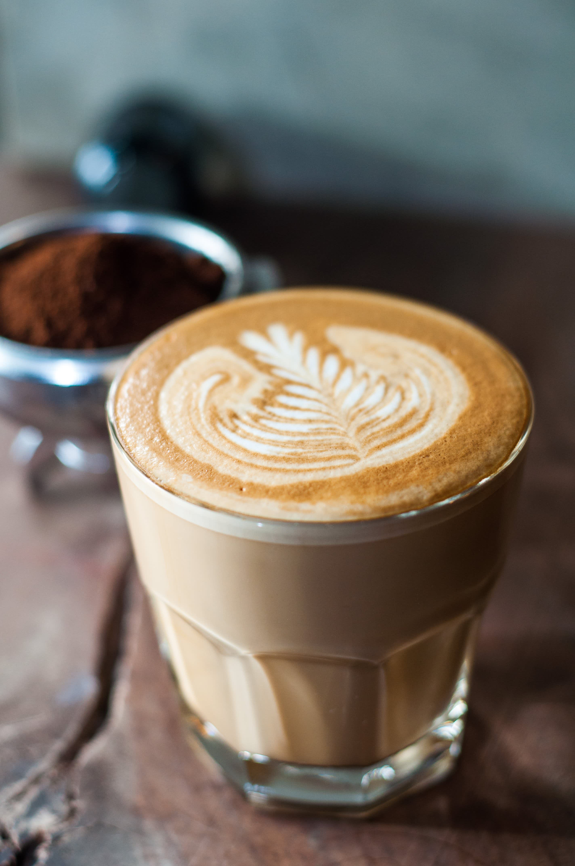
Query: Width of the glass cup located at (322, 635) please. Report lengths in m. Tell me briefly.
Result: My estimate is 0.069 metres.
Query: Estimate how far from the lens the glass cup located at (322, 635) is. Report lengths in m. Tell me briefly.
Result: 0.238 metres, roughly.
